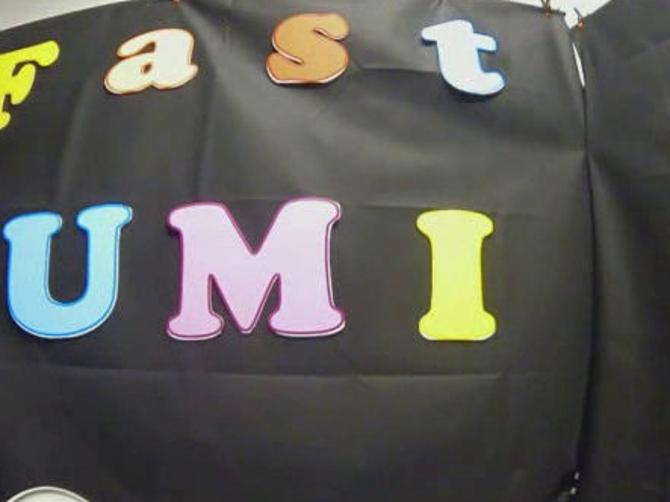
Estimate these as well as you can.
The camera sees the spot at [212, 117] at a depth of 1047 mm.
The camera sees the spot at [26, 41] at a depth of 1086 mm.
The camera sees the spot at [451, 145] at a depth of 1050 mm.
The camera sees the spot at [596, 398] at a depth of 910 mm.
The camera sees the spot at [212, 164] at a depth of 1021 mm.
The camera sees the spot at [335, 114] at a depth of 1061 mm.
